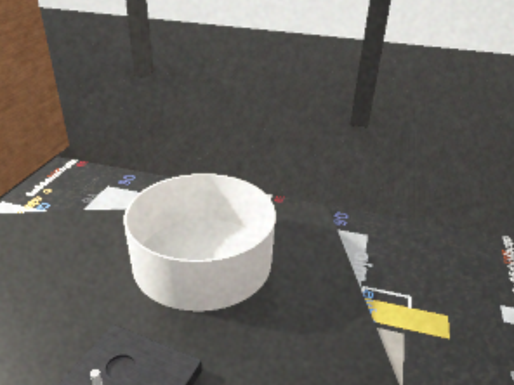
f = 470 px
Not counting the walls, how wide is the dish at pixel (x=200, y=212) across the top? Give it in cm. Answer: 13.7
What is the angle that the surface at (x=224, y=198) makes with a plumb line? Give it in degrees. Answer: 1
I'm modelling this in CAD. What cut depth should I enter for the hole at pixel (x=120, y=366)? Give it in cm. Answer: 0.3
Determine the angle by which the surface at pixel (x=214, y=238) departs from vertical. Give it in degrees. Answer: 90
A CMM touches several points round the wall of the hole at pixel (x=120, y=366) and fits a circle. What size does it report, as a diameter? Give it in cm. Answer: 2.2
